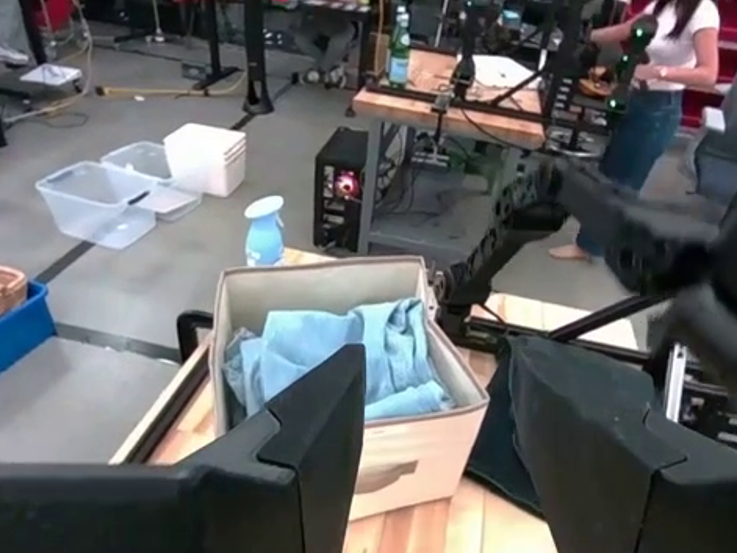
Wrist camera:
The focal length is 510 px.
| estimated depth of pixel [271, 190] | 3.4 metres |
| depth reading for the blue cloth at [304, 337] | 0.6 metres |
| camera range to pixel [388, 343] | 0.6 metres |
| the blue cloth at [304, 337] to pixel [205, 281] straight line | 2.0 metres |
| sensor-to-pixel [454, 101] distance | 2.2 metres |
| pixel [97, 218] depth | 2.7 metres |
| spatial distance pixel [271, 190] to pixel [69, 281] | 1.4 metres |
